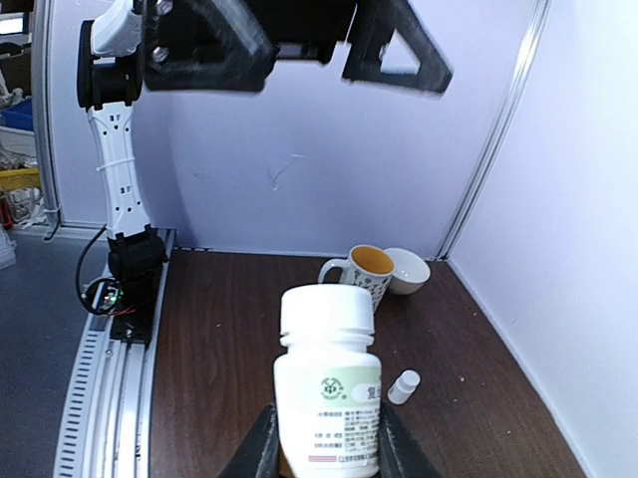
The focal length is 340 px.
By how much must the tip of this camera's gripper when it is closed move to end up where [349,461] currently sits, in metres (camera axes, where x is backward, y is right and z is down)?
(0.025, 0.004, -0.002)

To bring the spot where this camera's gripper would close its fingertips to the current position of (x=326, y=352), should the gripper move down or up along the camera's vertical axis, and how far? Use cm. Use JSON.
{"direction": "up", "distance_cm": 2.7}

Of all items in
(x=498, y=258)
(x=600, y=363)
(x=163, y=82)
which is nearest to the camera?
(x=163, y=82)

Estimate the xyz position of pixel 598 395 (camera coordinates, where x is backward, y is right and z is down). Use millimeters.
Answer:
(-438, 517, 300)

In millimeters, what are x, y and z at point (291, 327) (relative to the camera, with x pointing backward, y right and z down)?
(-83, -8, 23)

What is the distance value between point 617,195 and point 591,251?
121 millimetres

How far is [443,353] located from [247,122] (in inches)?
23.27

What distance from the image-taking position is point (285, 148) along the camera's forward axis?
0.679 meters

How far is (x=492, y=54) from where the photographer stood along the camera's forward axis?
648 mm

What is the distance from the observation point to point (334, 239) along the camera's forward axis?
836 millimetres

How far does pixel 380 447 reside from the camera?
0.242 ft

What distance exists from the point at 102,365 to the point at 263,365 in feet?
0.832

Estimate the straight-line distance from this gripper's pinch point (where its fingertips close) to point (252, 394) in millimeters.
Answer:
413

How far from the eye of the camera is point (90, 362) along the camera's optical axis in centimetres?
39.8

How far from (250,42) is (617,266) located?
0.681m

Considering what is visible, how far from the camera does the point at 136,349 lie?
448 millimetres

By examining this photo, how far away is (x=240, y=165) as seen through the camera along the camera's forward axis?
677 millimetres

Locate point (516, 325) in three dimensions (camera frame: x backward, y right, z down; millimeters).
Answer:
(-671, 443, 203)

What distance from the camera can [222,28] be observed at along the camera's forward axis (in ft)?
0.295

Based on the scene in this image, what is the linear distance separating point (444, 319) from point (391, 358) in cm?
18.9

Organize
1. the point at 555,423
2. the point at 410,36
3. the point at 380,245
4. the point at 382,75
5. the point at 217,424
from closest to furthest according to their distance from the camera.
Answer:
the point at 410,36 < the point at 382,75 < the point at 217,424 < the point at 555,423 < the point at 380,245

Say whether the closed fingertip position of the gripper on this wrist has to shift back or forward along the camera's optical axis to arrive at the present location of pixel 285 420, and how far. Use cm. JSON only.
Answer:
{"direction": "back", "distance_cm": 1.9}

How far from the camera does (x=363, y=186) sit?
0.772 metres

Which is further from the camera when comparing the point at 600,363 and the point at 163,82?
the point at 600,363

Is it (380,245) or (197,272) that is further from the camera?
(380,245)

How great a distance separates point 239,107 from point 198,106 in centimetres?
8.0

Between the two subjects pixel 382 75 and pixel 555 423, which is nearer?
pixel 382 75
